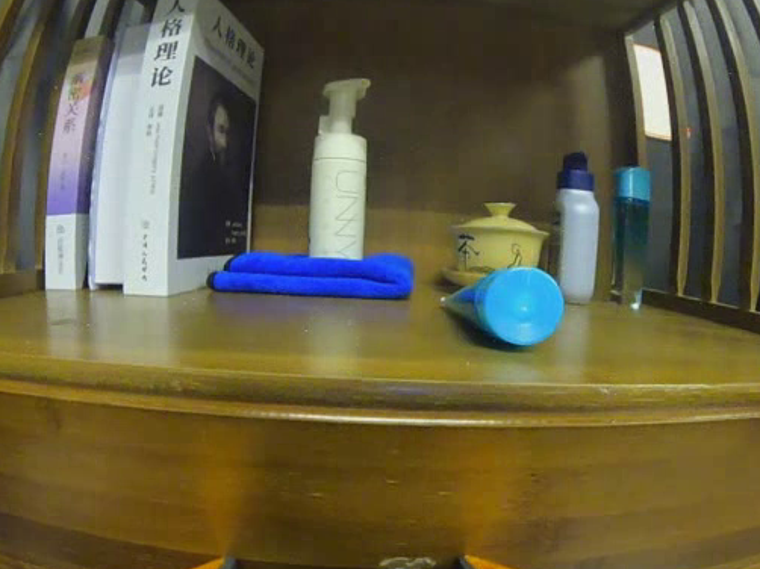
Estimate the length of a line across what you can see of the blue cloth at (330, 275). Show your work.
Real size ≈ 13.3 cm
Edges: (215, 273), (414, 277)
Size in pixels = sqrt((414 - 215)^2 + (277 - 273)^2) = 199 px
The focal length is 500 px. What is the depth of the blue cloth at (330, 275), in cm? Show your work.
Distance = focal length * real size / size in pixels = 500 * 13.3 / 199 = 33.4 cm
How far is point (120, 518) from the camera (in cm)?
13.5
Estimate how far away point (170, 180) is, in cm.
28.0
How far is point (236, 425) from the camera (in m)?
0.128
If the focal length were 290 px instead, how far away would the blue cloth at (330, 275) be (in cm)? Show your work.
Distance = focal length * real size / size in pixels = 290 * 13.3 / 199 = 19.4 cm
